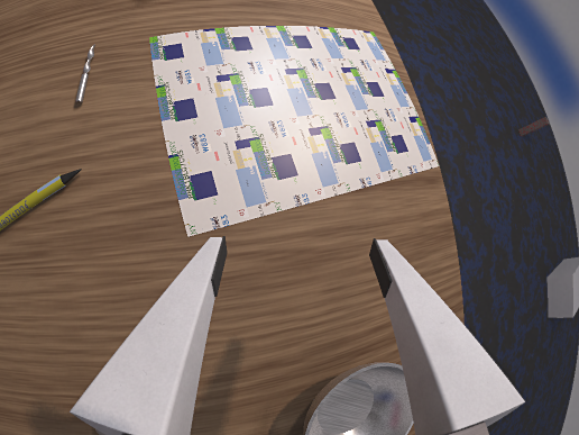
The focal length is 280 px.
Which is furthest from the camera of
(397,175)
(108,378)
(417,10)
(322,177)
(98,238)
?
(417,10)

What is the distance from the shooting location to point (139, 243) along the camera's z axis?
0.19 meters

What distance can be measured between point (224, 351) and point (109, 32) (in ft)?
1.09

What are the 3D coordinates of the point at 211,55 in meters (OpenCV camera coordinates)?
(-0.076, -0.161, 0.238)

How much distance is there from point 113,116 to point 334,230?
222mm

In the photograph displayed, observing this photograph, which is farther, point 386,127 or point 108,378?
point 386,127

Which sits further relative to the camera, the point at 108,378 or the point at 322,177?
the point at 322,177

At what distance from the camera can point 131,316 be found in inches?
7.11

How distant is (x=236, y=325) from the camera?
0.676ft

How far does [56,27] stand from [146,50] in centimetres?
13.4

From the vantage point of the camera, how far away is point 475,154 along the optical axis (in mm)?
1620

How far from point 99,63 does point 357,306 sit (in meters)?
0.34

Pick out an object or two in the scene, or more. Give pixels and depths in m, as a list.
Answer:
- bowl (359, 411): 0.222 m
- pen (29, 202): 0.155 m

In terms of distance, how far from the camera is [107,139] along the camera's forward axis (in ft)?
0.64

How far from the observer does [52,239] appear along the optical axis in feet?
0.55

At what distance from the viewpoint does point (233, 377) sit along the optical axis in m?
0.20

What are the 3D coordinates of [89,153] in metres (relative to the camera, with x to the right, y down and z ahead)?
(-0.167, -0.053, 0.187)

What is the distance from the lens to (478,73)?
6.402ft
